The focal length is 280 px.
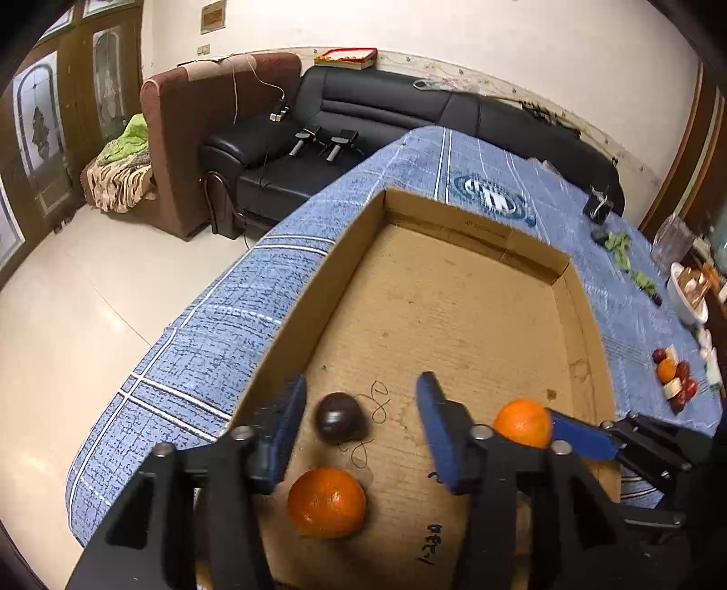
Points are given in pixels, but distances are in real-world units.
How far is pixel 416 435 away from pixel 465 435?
6.5cm

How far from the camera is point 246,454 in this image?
0.070 m

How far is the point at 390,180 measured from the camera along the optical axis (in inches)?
12.34

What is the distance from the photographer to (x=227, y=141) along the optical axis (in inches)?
38.29

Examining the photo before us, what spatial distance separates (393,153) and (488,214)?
0.582 feet

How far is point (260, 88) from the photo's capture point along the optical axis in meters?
1.055

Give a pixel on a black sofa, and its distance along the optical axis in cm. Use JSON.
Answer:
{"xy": [363, 118], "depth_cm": 114.9}

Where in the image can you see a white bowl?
(689, 294)

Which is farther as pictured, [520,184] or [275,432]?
[520,184]

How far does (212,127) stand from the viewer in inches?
38.83

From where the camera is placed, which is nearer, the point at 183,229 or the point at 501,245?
the point at 501,245

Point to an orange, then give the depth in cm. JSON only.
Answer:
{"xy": [326, 502], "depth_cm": 8.7}

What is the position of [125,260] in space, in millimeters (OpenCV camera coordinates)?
(-1345, -258, 1148)

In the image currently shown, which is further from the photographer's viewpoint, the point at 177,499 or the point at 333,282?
the point at 333,282

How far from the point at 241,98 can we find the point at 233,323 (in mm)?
1438

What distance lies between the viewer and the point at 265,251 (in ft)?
0.681

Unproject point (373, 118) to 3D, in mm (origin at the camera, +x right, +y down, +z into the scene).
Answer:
(55, -908, 1138)

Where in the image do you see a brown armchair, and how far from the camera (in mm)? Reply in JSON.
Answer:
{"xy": [181, 136], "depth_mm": 866}

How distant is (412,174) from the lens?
1.124ft

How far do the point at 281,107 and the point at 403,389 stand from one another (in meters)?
1.575

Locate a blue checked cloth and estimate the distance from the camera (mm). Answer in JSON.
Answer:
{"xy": [214, 344], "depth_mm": 148}

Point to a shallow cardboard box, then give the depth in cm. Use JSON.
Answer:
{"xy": [459, 291], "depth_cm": 21.2}

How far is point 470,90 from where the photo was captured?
96.8 centimetres
